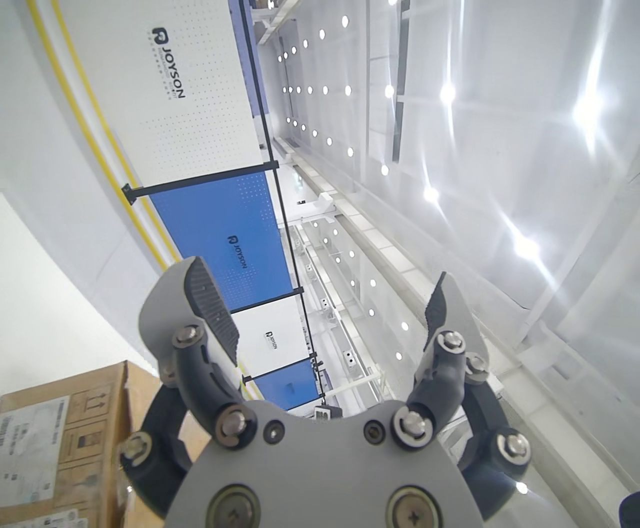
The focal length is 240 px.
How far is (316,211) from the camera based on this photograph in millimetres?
10576

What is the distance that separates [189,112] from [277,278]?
1.68 meters

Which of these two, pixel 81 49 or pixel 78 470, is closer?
pixel 78 470

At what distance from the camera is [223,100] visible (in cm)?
164.7

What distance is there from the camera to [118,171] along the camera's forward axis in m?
1.70

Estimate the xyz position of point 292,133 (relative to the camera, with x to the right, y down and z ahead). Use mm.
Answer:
(-1779, -7023, 12615)

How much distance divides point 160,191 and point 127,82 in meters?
0.73

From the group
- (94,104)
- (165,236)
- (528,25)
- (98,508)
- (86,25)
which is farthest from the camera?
(528,25)

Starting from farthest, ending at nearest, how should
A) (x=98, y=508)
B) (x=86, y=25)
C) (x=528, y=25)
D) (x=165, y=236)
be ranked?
(x=528, y=25), (x=165, y=236), (x=86, y=25), (x=98, y=508)

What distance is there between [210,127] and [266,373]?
3366 mm

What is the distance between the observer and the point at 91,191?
53.62 inches

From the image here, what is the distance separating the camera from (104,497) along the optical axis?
0.18 m

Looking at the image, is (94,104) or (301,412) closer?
(94,104)

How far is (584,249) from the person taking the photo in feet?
13.05

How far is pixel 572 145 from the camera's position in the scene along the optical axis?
3586mm

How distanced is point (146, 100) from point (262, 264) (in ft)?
5.25

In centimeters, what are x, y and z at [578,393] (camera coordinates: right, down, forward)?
(525.3, 270.5, 446.6)

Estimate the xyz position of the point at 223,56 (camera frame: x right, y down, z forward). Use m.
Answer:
(-0.680, -1.378, 1.501)

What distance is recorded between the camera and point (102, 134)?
5.144 feet

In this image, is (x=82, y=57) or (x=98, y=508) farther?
(x=82, y=57)

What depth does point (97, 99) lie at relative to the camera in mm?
1438

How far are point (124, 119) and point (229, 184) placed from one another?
0.80 meters

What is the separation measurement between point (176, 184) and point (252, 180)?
23.75 inches
